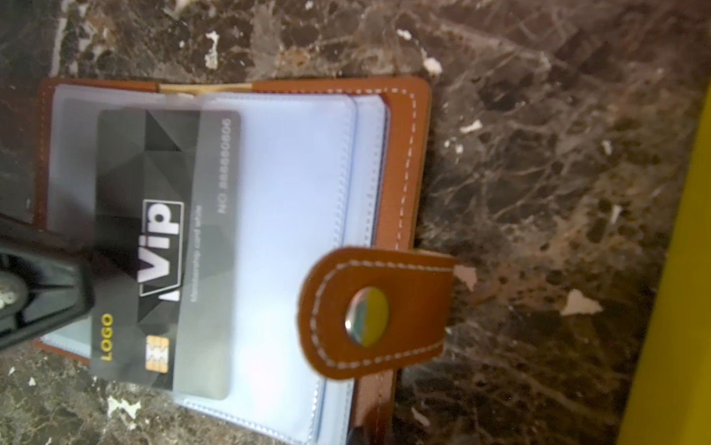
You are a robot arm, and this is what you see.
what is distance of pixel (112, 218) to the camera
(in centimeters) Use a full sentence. From where the picture was taken, pixel (112, 218) is about 11.9 cm away.
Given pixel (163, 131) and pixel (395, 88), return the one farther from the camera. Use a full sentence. Between pixel (163, 131) and pixel (395, 88), the greater distance from the camera belongs to pixel (163, 131).
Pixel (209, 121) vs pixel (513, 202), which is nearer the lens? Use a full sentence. In the depth comparison of pixel (209, 121) and pixel (513, 202), the closer one is pixel (513, 202).
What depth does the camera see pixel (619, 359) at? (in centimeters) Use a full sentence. Seen from the camera, pixel (619, 359) lies at a depth of 7.3 cm.
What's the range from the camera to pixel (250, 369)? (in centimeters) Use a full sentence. The distance between the camera and pixel (250, 369) comes out to 10.0 cm.
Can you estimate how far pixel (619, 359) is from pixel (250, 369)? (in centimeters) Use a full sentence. Pixel (619, 359) lies at a distance from pixel (250, 369) of about 10.0 cm.
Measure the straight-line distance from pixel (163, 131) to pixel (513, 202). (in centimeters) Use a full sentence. Taking depth into account, pixel (163, 131) and pixel (513, 202) are 11.0 cm apart.
